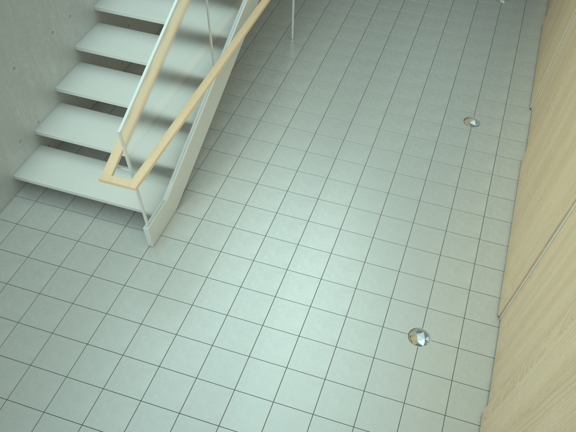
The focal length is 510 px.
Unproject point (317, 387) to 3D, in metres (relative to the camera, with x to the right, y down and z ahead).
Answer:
(0.23, 1.31, 3.79)

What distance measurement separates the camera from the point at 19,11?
5125 millimetres

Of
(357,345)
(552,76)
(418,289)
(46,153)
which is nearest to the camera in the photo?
(357,345)

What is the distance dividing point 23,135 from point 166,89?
170 cm

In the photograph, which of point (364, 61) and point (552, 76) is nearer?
point (552, 76)

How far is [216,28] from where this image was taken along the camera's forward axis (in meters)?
5.37

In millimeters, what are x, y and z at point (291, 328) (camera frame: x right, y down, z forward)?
(31, 917, 4190)

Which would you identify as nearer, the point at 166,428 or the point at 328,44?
the point at 166,428

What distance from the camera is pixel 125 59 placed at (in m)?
5.78

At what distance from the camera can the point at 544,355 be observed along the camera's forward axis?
2.81 metres

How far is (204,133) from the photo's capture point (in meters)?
5.49

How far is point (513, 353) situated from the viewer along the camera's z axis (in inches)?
139

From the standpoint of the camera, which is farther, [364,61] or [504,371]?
[364,61]

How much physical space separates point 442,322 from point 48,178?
3.94 metres

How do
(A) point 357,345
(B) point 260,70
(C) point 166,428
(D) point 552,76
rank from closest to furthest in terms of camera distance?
(C) point 166,428 → (A) point 357,345 → (D) point 552,76 → (B) point 260,70

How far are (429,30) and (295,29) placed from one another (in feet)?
5.80

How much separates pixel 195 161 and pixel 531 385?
4.03 metres

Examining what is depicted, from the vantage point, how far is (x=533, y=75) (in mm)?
6951

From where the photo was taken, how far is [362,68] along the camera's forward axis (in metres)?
6.96

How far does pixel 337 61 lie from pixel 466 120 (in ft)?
5.90

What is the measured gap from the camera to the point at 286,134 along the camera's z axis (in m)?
6.02

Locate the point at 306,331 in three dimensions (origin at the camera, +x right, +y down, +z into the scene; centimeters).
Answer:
(16, 94, 417)

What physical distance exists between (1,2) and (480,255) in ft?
15.3
